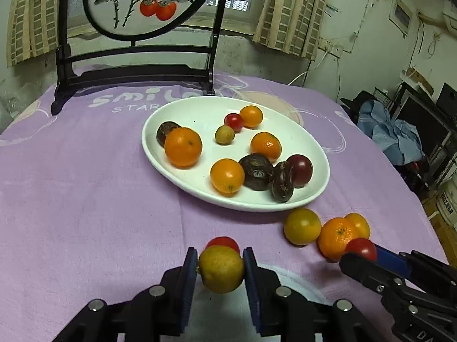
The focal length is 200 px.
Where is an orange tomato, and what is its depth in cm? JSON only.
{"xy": [182, 146], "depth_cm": 21.1}
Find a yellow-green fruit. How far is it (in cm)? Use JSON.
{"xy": [219, 263], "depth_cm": 10.6}
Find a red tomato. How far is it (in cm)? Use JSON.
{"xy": [360, 245], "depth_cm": 12.4}
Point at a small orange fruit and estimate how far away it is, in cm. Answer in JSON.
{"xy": [264, 143], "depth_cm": 25.1}
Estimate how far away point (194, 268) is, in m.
0.108
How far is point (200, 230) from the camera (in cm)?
19.3
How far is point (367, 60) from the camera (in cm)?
83.2
